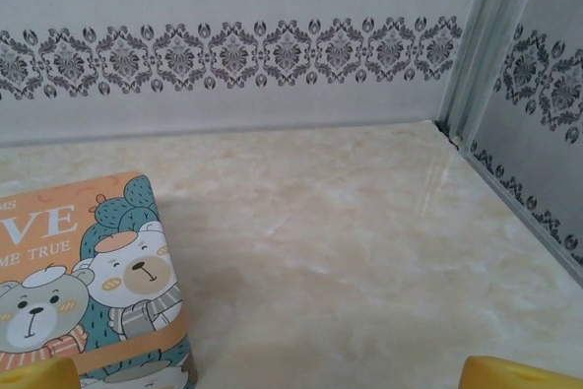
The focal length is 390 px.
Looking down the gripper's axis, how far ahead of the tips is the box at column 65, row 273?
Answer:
About 0.093 meters along the axis.
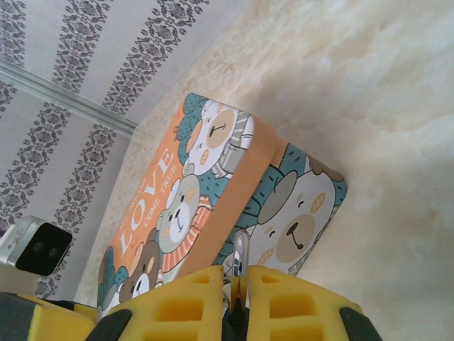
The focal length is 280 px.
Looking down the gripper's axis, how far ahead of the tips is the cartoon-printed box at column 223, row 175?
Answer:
About 0.043 meters along the axis.
